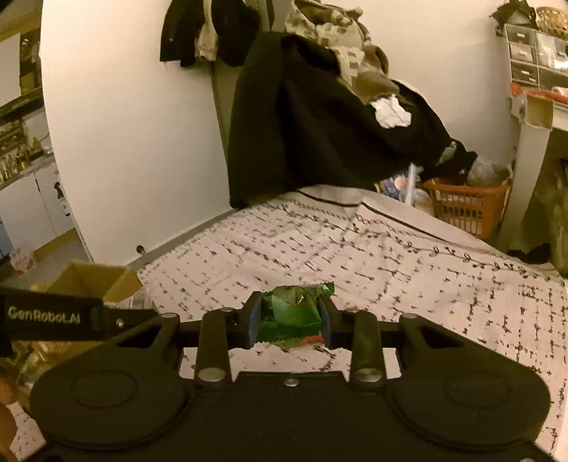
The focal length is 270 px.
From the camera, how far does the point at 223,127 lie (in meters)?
1.437

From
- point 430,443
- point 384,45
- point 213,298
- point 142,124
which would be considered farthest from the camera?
point 142,124

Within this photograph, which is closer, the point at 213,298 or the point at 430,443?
the point at 430,443

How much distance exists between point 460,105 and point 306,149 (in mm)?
534

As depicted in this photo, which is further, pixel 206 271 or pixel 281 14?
pixel 281 14

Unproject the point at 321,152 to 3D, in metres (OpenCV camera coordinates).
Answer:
(0.064, -0.134, 0.442)

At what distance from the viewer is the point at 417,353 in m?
0.061

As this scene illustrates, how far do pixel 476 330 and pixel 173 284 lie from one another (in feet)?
1.311

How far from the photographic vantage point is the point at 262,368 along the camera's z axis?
236mm

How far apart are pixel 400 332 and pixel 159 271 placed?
1.345 ft

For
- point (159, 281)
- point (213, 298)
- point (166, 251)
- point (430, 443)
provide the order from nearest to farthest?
point (430, 443)
point (213, 298)
point (159, 281)
point (166, 251)

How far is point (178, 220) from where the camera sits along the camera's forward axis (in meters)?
1.422

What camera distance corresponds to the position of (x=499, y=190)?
0.299 metres

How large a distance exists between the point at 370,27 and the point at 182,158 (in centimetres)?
111.5

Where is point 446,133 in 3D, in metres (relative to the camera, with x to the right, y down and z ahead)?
(0.374, -0.227, 0.506)

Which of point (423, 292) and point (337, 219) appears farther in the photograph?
point (337, 219)

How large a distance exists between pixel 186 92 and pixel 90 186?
0.697m

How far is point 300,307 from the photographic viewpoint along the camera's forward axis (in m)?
0.128

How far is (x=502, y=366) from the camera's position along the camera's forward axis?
0.045 metres

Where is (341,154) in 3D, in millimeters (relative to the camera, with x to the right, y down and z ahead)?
(104, -140, 466)

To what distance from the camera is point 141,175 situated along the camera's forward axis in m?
1.202

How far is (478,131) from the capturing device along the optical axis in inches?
22.76

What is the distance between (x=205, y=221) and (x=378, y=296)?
55.27 inches
